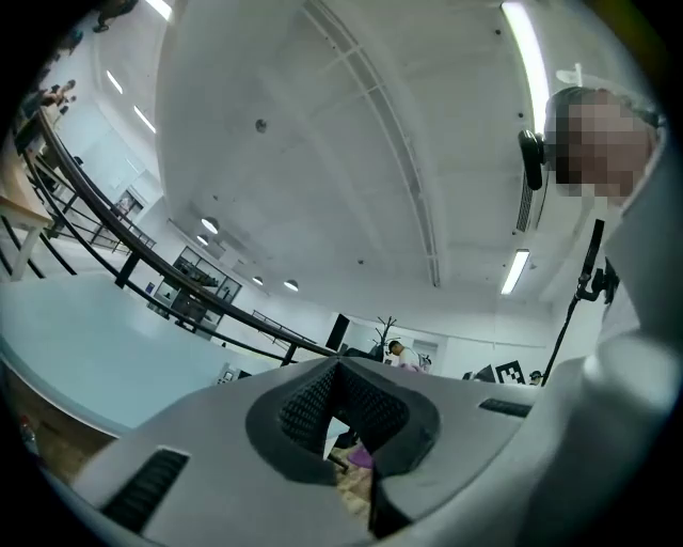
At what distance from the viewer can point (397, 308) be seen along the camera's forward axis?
159.13 inches

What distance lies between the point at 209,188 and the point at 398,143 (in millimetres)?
4673

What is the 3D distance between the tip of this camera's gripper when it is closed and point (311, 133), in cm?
300.8

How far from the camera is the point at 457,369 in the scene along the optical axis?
108.17 inches

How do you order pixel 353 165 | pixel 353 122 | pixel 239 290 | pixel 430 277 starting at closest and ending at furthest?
pixel 353 122 < pixel 353 165 < pixel 430 277 < pixel 239 290

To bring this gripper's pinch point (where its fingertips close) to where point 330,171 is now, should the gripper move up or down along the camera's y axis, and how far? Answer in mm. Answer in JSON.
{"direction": "up", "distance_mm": 1833}

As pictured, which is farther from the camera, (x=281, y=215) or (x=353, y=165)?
(x=281, y=215)

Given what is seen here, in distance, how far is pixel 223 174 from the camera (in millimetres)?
3004

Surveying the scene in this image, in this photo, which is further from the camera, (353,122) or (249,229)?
(249,229)

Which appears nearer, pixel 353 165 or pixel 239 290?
pixel 353 165

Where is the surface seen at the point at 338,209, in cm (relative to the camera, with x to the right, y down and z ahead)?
(-3.8, -130.0, 325.5)

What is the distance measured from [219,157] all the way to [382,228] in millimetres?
3922

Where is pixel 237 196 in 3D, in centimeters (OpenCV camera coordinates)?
(-272.2, -200.2, 360.0)

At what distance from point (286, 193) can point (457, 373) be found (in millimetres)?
5485

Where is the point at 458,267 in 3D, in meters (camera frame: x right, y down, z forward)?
(2.651, -0.093, 3.161)

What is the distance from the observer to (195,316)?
17.059 feet

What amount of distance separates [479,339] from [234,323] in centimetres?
862.9

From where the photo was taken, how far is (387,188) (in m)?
2.48

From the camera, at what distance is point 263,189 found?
3.35 metres

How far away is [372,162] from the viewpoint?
2.21 meters

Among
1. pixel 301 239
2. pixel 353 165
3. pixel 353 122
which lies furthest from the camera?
pixel 301 239

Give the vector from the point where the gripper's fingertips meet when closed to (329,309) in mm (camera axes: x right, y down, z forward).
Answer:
(-370, 1136, 4896)

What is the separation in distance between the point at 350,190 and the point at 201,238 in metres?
5.48

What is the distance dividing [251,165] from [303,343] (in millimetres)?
3555

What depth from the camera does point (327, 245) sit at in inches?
172.78

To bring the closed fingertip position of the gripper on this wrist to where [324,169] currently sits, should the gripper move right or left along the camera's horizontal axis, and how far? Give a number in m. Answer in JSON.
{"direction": "left", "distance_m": 0.286}

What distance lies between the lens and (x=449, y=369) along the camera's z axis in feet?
9.29
